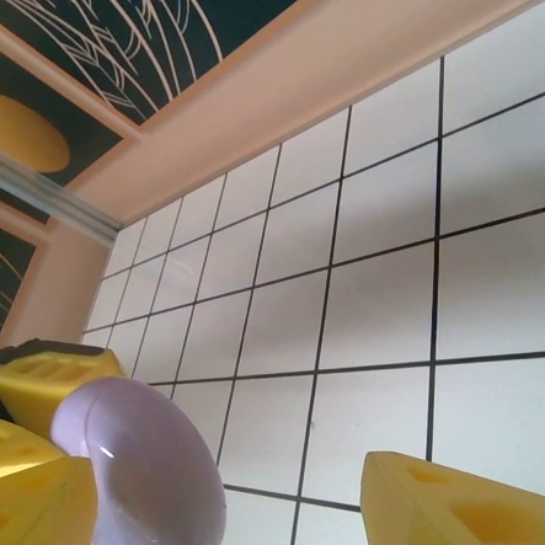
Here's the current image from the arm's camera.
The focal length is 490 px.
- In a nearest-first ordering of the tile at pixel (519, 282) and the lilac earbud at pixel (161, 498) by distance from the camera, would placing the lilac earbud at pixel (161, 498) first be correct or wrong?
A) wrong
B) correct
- B)
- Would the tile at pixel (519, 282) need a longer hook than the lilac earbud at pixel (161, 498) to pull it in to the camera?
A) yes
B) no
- A)
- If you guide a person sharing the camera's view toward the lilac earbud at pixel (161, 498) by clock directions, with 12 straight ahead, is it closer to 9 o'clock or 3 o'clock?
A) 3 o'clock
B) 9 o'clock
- B)
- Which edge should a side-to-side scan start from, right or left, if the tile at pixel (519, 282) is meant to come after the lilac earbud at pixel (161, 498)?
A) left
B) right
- A)
